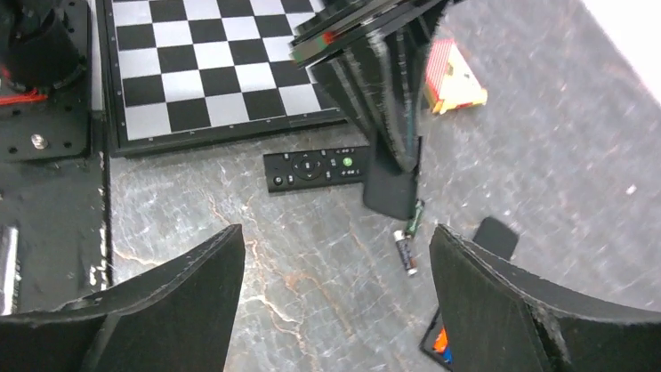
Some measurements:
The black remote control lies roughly 223 millimeters from the fingertips.
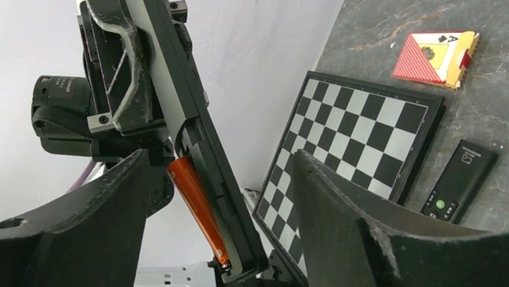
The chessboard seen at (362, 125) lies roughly 410 millimeters from the fingertips.
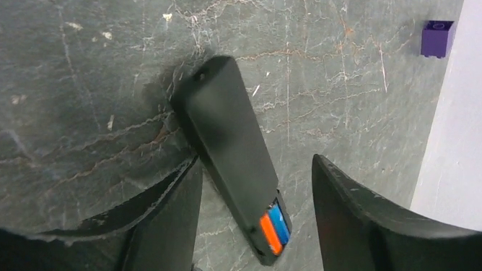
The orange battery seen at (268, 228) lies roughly 70 millimeters from the fingertips.
